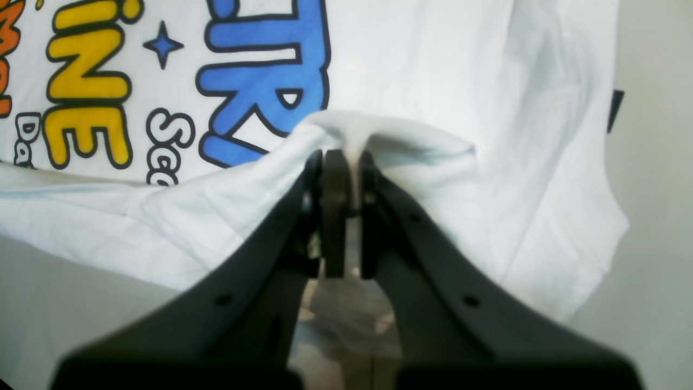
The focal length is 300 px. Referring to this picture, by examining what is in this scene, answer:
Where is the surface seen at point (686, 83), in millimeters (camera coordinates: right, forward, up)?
(169, 144, 56)

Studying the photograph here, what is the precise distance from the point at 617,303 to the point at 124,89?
0.32m

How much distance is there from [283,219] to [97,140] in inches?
7.89

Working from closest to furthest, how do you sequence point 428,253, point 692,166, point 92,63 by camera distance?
point 428,253 → point 692,166 → point 92,63

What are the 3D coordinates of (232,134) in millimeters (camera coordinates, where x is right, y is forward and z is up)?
(-67, 173, 35)

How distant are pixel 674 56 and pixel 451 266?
0.598 ft

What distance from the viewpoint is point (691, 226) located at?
14.5 centimetres

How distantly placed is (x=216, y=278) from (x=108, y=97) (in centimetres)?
21.3

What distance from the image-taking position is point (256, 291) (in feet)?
0.20

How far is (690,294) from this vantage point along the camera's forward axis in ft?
0.48

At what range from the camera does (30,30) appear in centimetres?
22.0

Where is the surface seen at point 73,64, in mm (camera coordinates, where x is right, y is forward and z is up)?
(-197, 211, 94)

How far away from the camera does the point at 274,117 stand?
170mm

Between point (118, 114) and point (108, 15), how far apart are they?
0.235 ft

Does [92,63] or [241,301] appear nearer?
[241,301]

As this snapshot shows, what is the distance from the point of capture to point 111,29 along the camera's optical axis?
8.01 inches

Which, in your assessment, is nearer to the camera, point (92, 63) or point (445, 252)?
point (445, 252)

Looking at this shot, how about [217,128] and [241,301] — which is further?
[217,128]

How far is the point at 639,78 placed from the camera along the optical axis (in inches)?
5.82

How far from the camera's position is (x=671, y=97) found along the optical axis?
5.74 inches

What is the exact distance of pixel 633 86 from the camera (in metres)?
0.15

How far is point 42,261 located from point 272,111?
22.1 centimetres

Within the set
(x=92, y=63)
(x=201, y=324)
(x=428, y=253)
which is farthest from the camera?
(x=92, y=63)
